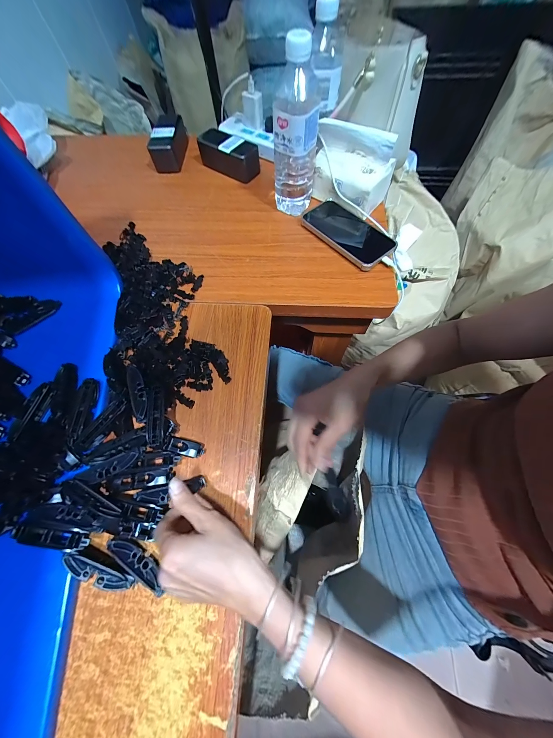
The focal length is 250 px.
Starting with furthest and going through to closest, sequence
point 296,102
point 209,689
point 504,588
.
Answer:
point 296,102 → point 504,588 → point 209,689

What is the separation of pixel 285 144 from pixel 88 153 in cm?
52.0

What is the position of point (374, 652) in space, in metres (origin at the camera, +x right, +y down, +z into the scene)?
(0.085, 0.245, 0.218)

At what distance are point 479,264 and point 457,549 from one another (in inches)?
32.48

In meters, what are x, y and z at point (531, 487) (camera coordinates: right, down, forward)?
(0.206, 0.095, 0.203)

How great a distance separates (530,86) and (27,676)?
5.377ft

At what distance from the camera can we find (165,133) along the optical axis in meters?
0.52

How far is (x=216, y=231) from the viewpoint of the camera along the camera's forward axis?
1.576 ft

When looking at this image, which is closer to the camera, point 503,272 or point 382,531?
point 382,531

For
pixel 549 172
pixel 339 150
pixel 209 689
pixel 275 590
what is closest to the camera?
pixel 275 590

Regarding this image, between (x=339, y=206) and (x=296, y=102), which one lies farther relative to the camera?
(x=339, y=206)

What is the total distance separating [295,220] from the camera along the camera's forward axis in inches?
18.74

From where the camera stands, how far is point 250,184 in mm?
533

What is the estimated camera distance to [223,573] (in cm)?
21.3

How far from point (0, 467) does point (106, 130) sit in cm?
104.2

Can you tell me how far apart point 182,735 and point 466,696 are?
86.3cm

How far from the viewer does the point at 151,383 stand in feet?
1.10

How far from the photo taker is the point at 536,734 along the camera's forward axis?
0.546 feet

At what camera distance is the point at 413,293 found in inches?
23.02

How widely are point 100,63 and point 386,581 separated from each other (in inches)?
83.32

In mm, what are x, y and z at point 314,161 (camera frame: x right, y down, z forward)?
(66, -365, 445)

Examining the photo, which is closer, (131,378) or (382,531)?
(131,378)

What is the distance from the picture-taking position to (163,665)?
243 mm
